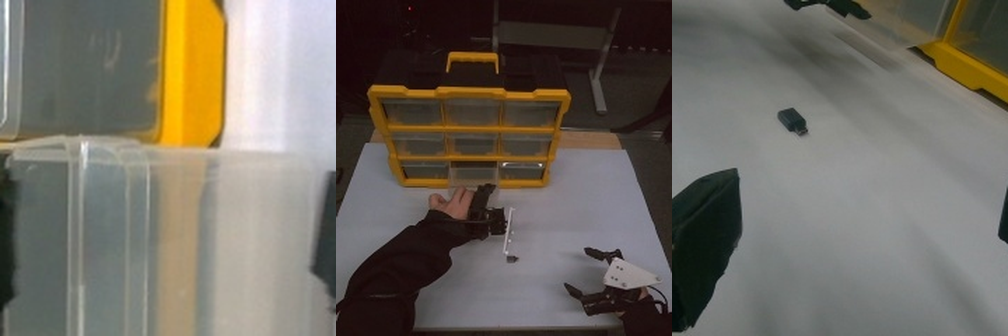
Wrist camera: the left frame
I'd like the distance from the camera to the point at column 42, row 269. In mm, please.
179
Estimate depth: the point at column 141, row 31. In mm, please.
207
What's the distance between the point at column 157, row 36 and the point at column 69, row 91 in mm?
49
Along the viewing direction, how far away is the point at column 121, row 117 in mm?
203
Distance between the point at column 121, row 117 and the point at column 95, row 91 please
In mm, please.
16
is the camera less than 300 mm away from the point at column 157, row 36
(Y/N)
Y.
Estimate, in the real 3D scene, the distance from the point at column 150, row 84 to the point at column 141, row 31. In mm, please.
23
